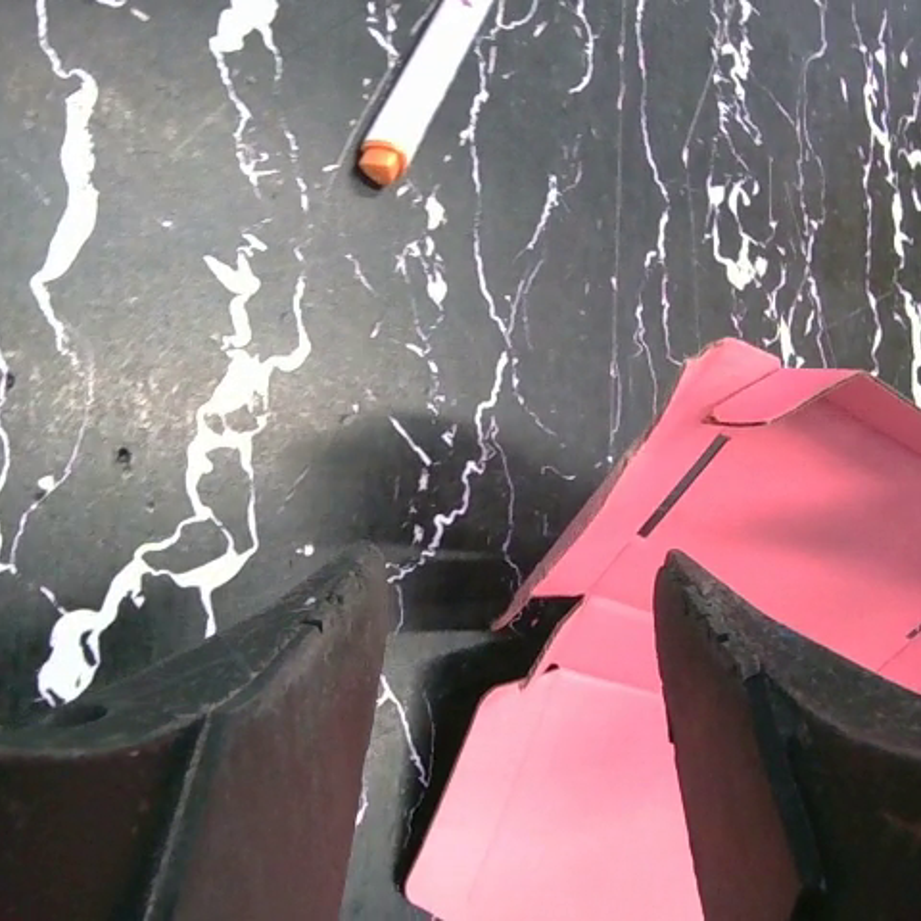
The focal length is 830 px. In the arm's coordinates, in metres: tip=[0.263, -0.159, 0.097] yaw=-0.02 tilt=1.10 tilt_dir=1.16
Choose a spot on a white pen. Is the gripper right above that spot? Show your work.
White pen: at (417, 94)
Spot straight below the gripper: (330, 558)
Gap right in the image ≈ 0.014 m
Gap up in the image ≈ 0.125 m
Image right, in the arm's axes = (cos(yaw), sin(yaw)) = (cos(-0.02), sin(-0.02)) = (1.000, -0.020)
Image up, in the arm's axes = (-sin(yaw), cos(yaw)) = (0.020, 1.000)
Move = gap right × image right + gap up × image up = 0.014 × (1.000, -0.020) + 0.125 × (0.020, 1.000) = (0.017, 0.125) m
New position = tip + move = (0.263, -0.159) + (0.017, 0.125) = (0.280, -0.034) m
Distance to move = √(0.017² + 0.125²) = 0.126 m
Lined up (within 0.02 m)? 0.126 ≥ 0.02, so no
